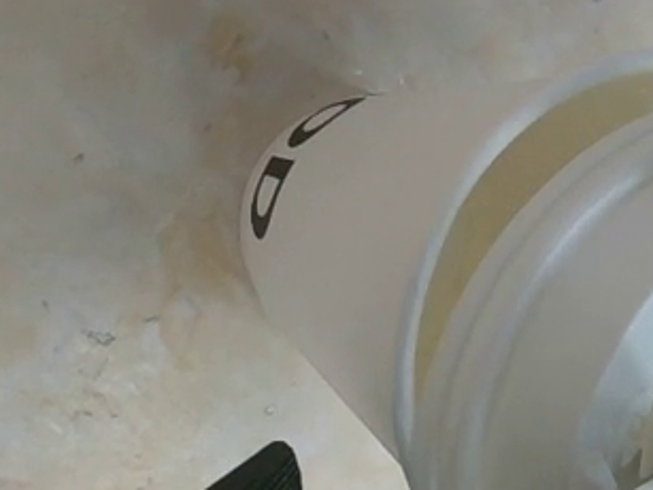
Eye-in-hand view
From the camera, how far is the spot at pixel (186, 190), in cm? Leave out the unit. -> 22.1
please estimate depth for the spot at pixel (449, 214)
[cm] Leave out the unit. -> 12.5
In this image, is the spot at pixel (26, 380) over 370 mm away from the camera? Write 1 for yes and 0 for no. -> 0
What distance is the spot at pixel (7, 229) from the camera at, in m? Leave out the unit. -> 0.208
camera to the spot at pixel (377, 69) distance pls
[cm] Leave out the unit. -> 23.4
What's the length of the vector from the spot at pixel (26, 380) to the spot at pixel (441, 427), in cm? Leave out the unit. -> 12.4
